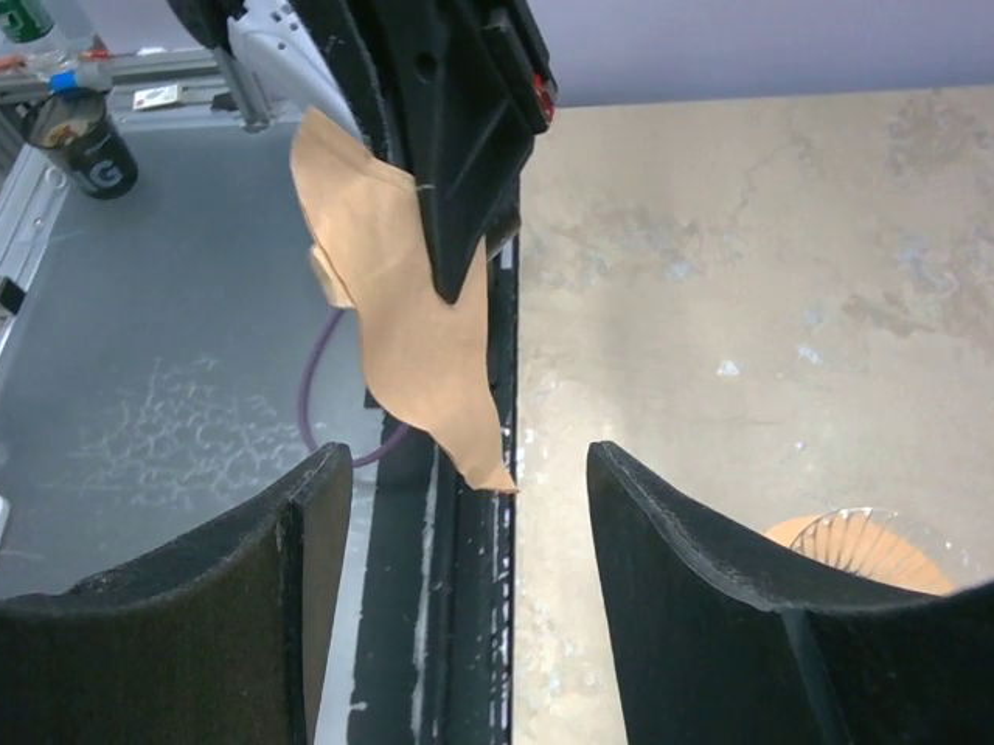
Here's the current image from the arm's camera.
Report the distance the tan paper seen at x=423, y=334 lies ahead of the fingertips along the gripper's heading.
about 79mm
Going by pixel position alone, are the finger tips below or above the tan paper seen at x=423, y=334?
below
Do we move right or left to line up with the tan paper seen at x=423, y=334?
left
